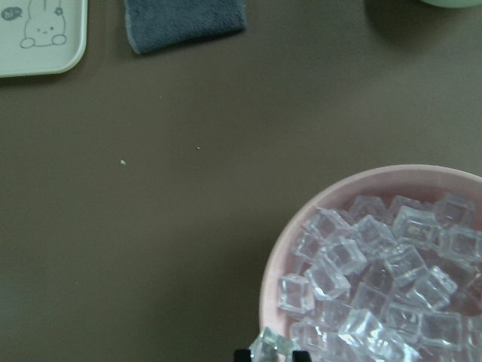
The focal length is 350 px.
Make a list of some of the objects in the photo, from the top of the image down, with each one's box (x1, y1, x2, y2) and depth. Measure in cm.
white bunny tray: [0, 0, 87, 77], 39.8 cm
gray cloth: [124, 0, 246, 54], 35.9 cm
pink bowl: [259, 164, 482, 336], 24.4 cm

